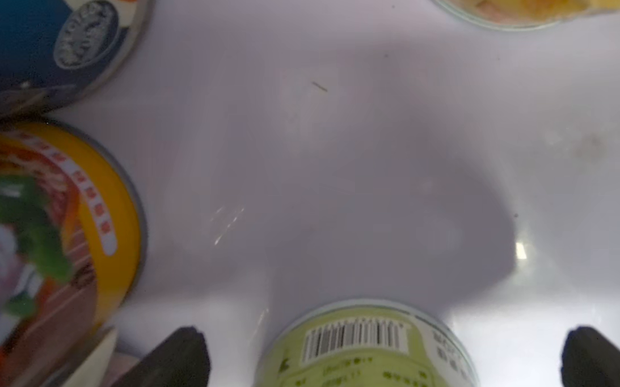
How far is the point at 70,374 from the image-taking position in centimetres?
10.2

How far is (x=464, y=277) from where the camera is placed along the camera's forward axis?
0.383ft

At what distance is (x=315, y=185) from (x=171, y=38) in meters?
0.06

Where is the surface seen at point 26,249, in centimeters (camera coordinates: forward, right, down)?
(8.6, -5.3, 0.9)

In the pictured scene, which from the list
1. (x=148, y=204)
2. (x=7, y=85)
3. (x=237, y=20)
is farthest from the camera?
(x=148, y=204)

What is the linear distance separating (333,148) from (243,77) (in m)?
0.03

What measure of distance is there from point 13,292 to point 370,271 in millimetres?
81

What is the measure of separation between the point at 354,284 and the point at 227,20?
0.267ft

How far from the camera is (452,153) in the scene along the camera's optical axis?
0.345ft

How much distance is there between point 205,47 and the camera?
0.11 metres

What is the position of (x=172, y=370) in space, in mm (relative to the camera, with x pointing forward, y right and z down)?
(99, -29, 36)

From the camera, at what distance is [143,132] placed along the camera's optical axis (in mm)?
118

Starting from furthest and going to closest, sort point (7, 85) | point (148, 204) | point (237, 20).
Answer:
point (148, 204)
point (237, 20)
point (7, 85)

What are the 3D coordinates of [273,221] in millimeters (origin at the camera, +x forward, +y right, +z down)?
(121, -10, 7)

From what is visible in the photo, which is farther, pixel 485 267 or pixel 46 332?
pixel 485 267

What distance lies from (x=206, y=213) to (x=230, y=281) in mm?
22

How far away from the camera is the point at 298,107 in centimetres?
10.9

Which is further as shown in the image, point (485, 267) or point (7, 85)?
point (485, 267)

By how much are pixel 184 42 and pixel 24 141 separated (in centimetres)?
4.2

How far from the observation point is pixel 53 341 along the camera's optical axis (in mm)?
93

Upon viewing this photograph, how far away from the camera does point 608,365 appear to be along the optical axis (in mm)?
72

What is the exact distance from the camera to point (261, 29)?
0.10 metres
